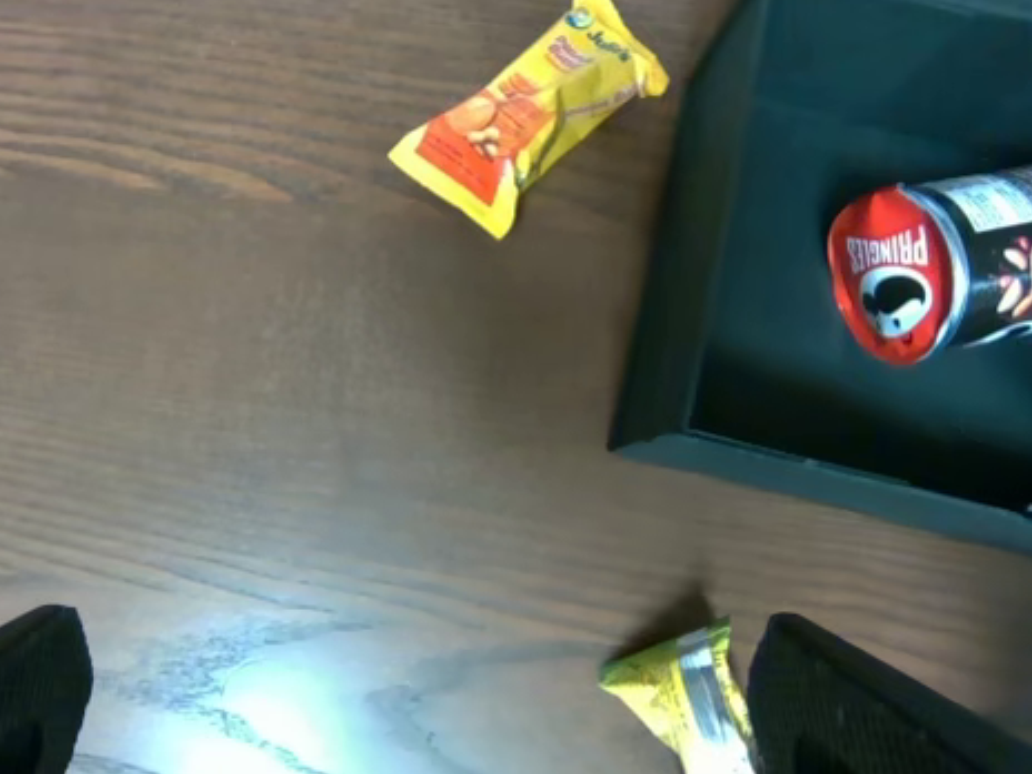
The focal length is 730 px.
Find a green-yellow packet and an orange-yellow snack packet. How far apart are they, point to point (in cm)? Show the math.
Green-yellow packet: at (688, 701), depth: about 26.5 cm
Orange-yellow snack packet: at (526, 121), depth: about 30.4 cm
Difference in the image plane: about 23.5 cm
Depth difference = 30.4 - 26.5 = 3.9 cm
Straight-line distance = sqrt(difference in the image plane^2 + depth difference^2) = sqrt(23.5^2 + 3.9^2) = 23.8 cm
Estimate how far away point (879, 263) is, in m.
0.280
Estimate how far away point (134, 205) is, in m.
0.335
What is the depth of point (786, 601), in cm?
30.2
